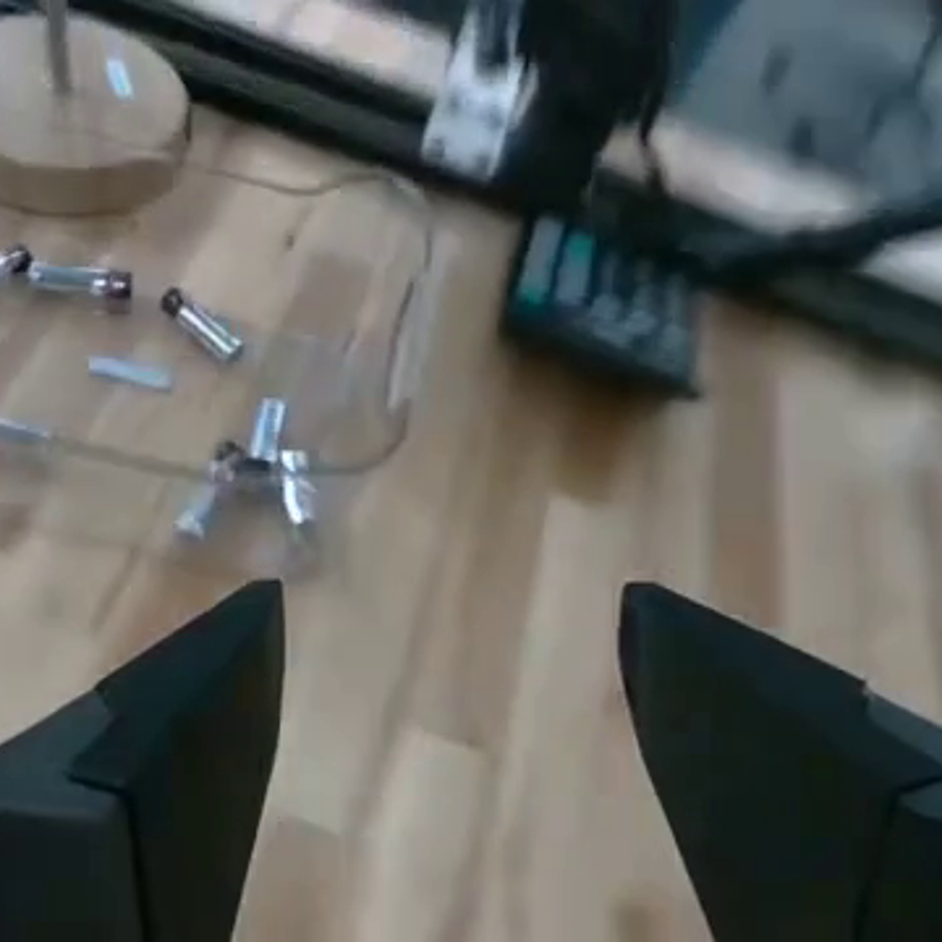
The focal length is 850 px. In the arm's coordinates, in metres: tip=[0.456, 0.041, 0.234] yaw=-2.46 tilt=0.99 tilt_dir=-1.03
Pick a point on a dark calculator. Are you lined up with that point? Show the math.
Dark calculator: at (605, 289)
Where the gripper would land if lowered straight down: (275, 923)
Offset right in the picture: about 0.167 m
Offset up in the picture: about 0.336 m
Picture right, in the arm's axes = (cos(yaw), sin(yaw)) = (cos(-2.46), sin(-2.46)) = (-0.777, -0.630)
Picture up, in the arm's axes = (-sin(yaw), cos(yaw)) = (0.630, -0.777)
Move = offset right * picture right + offset up * picture up = 0.167 * (-0.777, -0.630) + 0.336 * (0.630, -0.777) = (0.082, -0.366) m
New position = tip + move = (0.456, 0.041) + (0.082, -0.366) = (0.538, -0.325) m
Length of the move = sqrt(0.082^2 + (-0.366)^2) = 0.375 m
Lined up (within 0.02 m)? 0.375 >= 0.02, so no
